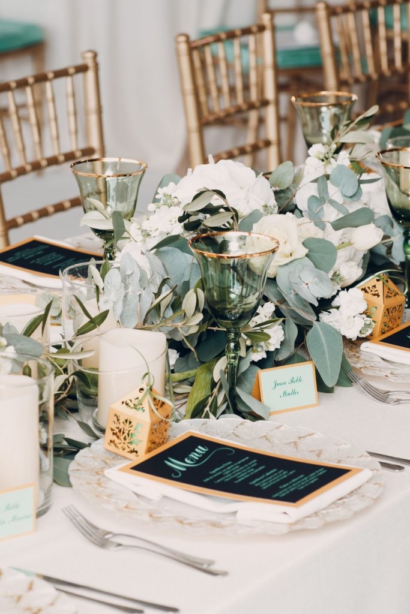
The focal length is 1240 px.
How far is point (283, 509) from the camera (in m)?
1.19
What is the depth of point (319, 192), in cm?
165.9
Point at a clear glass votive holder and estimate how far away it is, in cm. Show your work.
Location: (114, 379)
Opposite edges: (76, 392), (168, 361)
Apparent size = sqrt((168 - 76)^2 + (392 - 361)^2) = 97 px
Real size ≈ 10.5 cm
Depth = focal length * real size / apparent size = 1240 * 10.5 / 97 = 134.2 cm
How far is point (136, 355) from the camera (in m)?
1.34
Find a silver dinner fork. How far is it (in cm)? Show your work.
Location: (113, 544)
Opposite edges: (62, 510), (227, 574)
Apparent size = sqrt((227 - 62)^2 + (574 - 510)^2) = 177 px
Real size ≈ 16.8 cm
Depth = focal length * real size / apparent size = 1240 * 16.8 / 177 = 117.7 cm
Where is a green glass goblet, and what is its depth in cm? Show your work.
Location: (233, 283)
Opposite edges: (233, 231), (233, 410)
Apparent size = 410 - 231 = 179 px
Real size ≈ 19.5 cm
Depth = focal length * real size / apparent size = 1240 * 19.5 / 179 = 135.1 cm
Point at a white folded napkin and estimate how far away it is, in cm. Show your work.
Location: (235, 505)
Opposite edges: (106, 475), (366, 481)
Apparent size = sqrt((366 - 106)^2 + (481 - 475)^2) = 260 px
Real size ≈ 25.3 cm
Depth = focal length * real size / apparent size = 1240 * 25.3 / 260 = 120.7 cm
